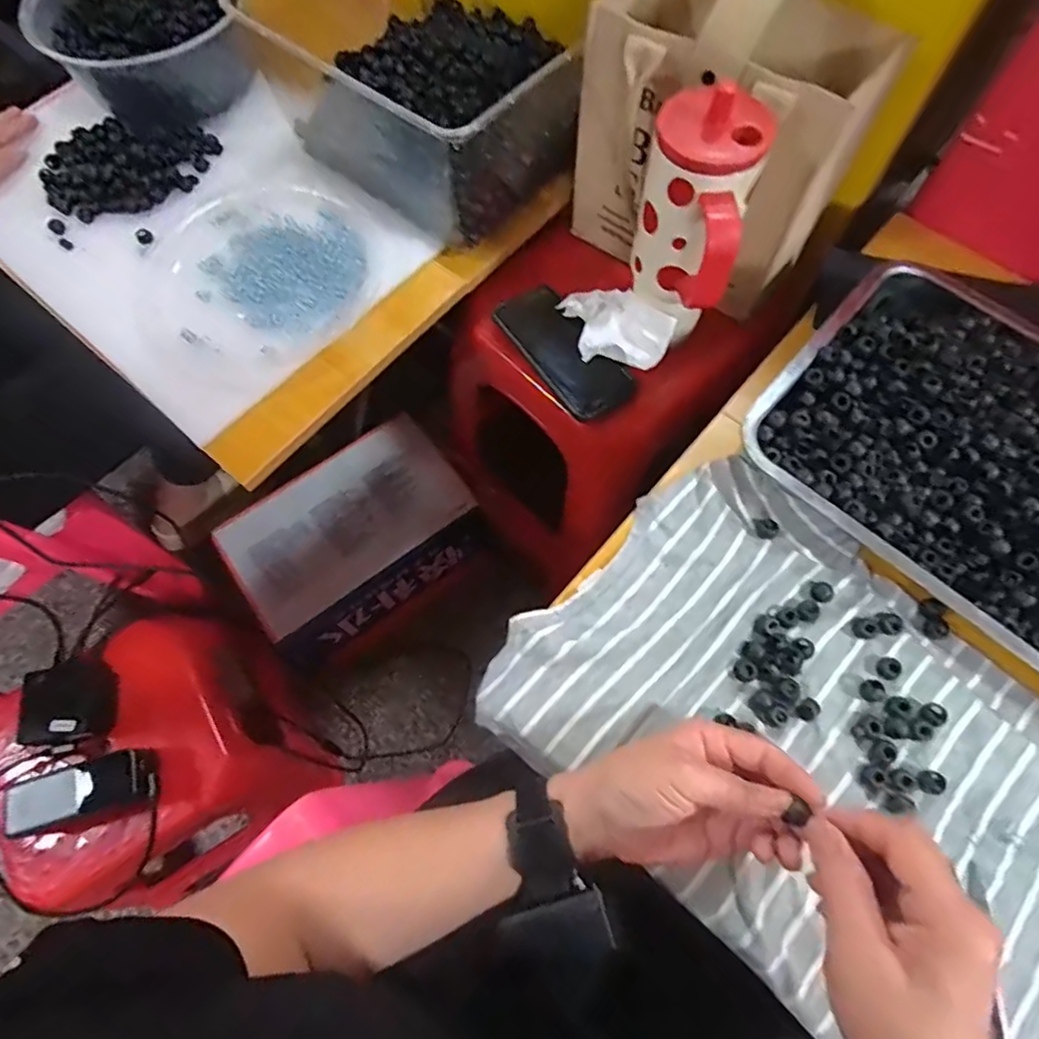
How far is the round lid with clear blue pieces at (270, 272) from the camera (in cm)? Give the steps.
Opposite edges: (148, 285), (366, 285)
True size ≈ 21.9 cm
Size in the image = 366 - 148 = 218 px
Focal length ≈ 600 px
Distance = focal length * true size / size in the image = 600 * 21.9 / 218 = 60.3 cm
